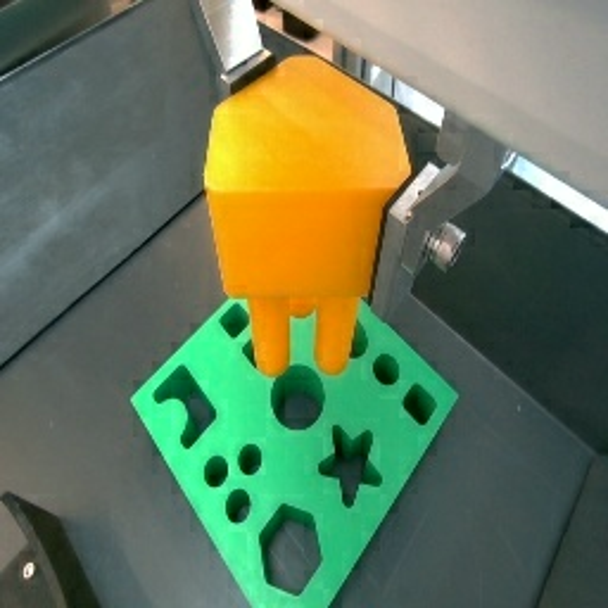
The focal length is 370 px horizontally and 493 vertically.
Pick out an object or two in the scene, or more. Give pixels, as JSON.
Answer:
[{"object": "green board", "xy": [257, 469]}]

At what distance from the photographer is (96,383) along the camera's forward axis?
428 mm

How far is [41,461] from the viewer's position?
390mm

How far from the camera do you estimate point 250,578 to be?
0.296 meters

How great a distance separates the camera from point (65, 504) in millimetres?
371

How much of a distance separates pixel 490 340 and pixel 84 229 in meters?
0.518

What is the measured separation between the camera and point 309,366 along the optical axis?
0.373 m

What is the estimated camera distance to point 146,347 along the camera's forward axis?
44.8 cm

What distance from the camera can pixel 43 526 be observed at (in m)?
0.327

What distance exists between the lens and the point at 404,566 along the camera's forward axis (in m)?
0.340

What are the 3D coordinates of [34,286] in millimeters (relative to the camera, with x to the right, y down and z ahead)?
(-329, -17, 460)

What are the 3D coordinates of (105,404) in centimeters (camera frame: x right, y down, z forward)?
(-21.7, 8.6, 41.7)

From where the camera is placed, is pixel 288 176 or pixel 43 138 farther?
pixel 43 138

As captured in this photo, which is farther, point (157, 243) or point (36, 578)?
point (157, 243)

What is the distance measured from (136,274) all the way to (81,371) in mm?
116

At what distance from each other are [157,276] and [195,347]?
0.485 feet

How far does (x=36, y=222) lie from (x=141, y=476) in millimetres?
279

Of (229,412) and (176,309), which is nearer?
(229,412)
